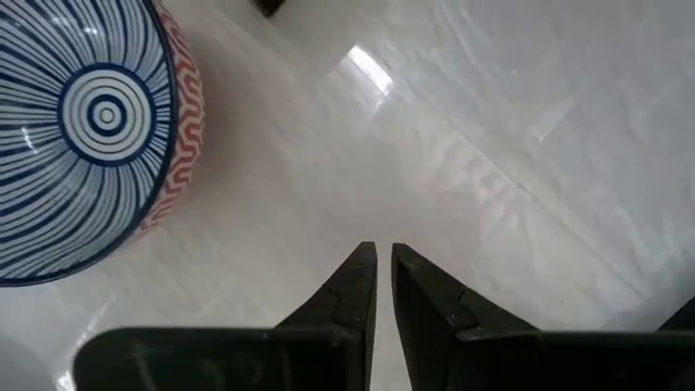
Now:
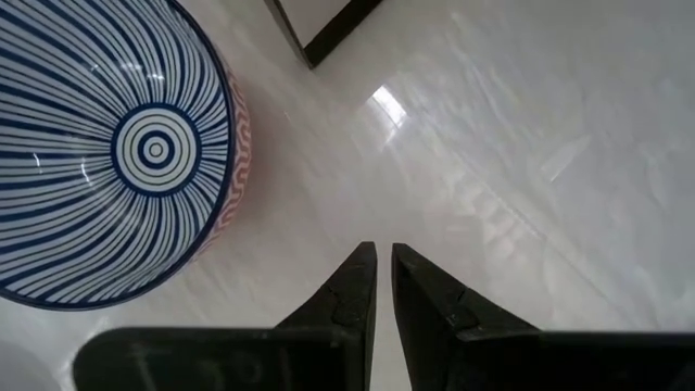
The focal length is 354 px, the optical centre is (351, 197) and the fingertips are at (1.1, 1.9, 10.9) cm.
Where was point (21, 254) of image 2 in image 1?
out of view
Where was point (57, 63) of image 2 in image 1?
out of view
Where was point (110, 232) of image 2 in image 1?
[66, 206]
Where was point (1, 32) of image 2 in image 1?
out of view
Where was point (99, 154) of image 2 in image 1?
[43, 124]
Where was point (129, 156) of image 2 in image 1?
[78, 124]
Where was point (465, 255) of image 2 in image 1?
[457, 219]
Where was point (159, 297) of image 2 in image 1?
[122, 266]
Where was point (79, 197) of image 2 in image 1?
[28, 171]
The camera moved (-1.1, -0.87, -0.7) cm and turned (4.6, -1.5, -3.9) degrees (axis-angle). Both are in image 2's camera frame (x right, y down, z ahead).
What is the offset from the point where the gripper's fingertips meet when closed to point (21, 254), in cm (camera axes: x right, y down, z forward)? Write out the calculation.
In image 1: out of view, so can't triangulate
Estimated depth ≈ 14.0 cm
Right of the camera ≈ -13.2 cm
Down from the camera ≈ 2.3 cm
Offset = (right, down, depth) - fingertips = (-13.2, 2.3, 14.0) - (1.1, 1.9, 10.9) = (-14.3, 0.4, 3.1) cm
Is that point where the fingertips would close? no
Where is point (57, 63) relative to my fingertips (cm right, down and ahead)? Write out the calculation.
In image 1: out of view, so can't triangulate
Estimated depth ≈ 15.6 cm
Right of the camera ≈ -13.2 cm
Down from the camera ≈ -6.0 cm
Offset = (right, down, depth) - fingertips = (-13.2, -6.0, 15.6) - (1.1, 1.9, 10.9) = (-14.3, -7.9, 4.7) cm
Is that point where the fingertips would close? no
